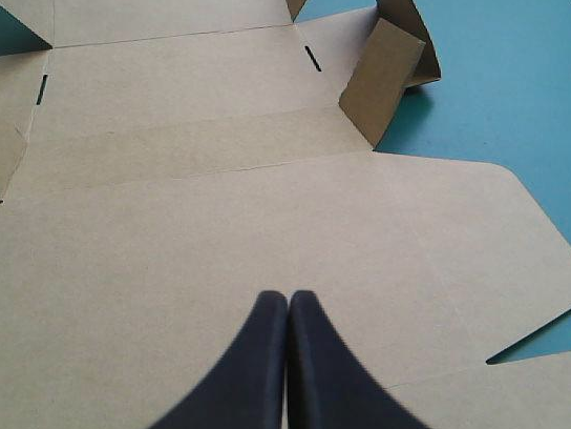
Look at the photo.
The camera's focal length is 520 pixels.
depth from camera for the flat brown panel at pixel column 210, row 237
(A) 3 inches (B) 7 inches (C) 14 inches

(C) 14 inches

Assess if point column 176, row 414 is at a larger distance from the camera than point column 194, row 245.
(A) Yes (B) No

(B) No

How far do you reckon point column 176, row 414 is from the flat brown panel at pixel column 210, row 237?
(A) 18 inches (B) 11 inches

(B) 11 inches

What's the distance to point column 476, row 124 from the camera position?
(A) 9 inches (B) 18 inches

(B) 18 inches

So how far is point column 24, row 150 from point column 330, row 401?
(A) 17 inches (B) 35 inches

(A) 17 inches

